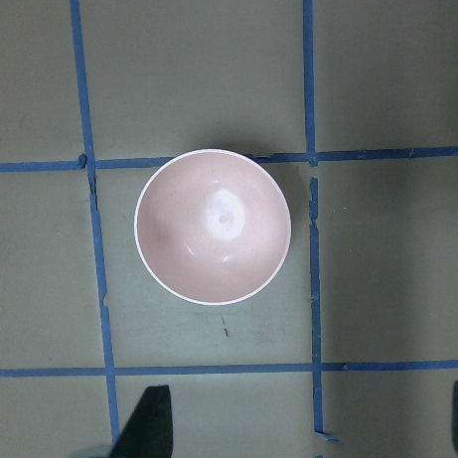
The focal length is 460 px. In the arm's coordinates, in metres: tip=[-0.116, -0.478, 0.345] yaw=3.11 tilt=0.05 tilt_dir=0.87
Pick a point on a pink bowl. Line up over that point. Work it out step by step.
Pink bowl: at (212, 222)
Spot straight below the gripper: (294, 237)
Offset right in the picture ≈ -0.089 m
Offset up in the picture ≈ 0.018 m
Picture right, in the arm's axes = (cos(yaw), sin(yaw)) = (cos(3.11), sin(3.11)) = (-1.000, 0.032)
Picture up, in the arm's axes = (-sin(yaw), cos(yaw)) = (-0.032, -1.000)
Move = offset right × picture right + offset up × picture up = -0.089 × (-1.000, 0.032) + 0.018 × (-0.032, -1.000) = (0.088, -0.021) m
New position = tip + move = (-0.116, -0.478) + (0.088, -0.021) = (-0.028, -0.499) m
Length of the move = √(0.088² + (-0.021)²) = 0.090 m
Lined up before the move (within 0.02 m)? 0.090 ≥ 0.02, so no
